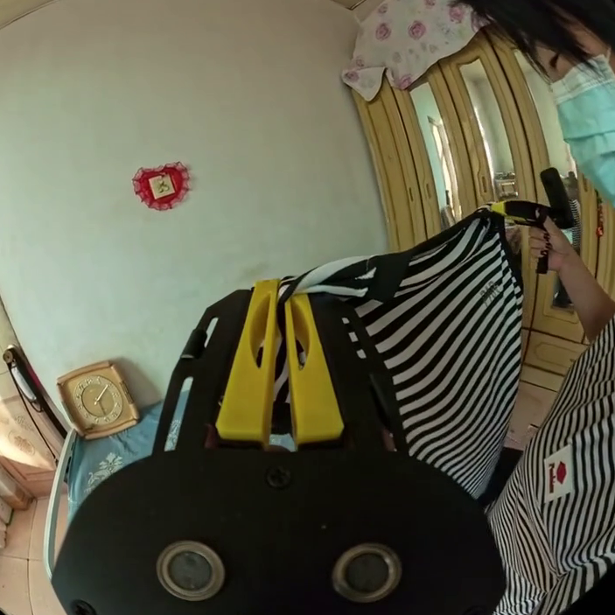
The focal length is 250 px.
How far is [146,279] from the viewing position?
945 mm

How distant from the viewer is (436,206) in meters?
1.28

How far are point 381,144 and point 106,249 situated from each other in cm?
167.7

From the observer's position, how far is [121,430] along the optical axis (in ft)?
2.91

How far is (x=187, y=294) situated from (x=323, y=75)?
161.9 cm

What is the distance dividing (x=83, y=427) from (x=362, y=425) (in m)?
1.48

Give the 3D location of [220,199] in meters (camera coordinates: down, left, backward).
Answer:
(-0.513, 0.412, -1.048)

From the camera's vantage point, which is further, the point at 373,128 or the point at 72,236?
the point at 373,128

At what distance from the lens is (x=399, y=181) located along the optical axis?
1389 mm

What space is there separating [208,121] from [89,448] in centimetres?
171.3

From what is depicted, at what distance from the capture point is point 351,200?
58.57 inches

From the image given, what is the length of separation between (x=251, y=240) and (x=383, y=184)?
1.00m

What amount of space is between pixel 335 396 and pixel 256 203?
4.081ft

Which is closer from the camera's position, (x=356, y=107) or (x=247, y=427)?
(x=247, y=427)

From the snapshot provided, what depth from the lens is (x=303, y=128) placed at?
118.8cm

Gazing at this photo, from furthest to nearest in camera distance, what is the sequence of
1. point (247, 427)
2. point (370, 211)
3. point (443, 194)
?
point (370, 211) > point (443, 194) > point (247, 427)

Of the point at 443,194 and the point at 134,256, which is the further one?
the point at 443,194

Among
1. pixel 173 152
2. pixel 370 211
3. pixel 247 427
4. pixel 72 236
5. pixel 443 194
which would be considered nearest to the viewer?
pixel 247 427

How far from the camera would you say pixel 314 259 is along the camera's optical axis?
4.672 feet

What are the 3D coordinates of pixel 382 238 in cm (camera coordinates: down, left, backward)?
(-49.5, -55.5, -170.5)

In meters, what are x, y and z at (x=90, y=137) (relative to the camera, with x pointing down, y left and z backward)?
(-0.738, 0.935, -0.628)

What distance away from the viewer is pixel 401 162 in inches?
51.54

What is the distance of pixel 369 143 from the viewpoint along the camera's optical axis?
1.41 metres
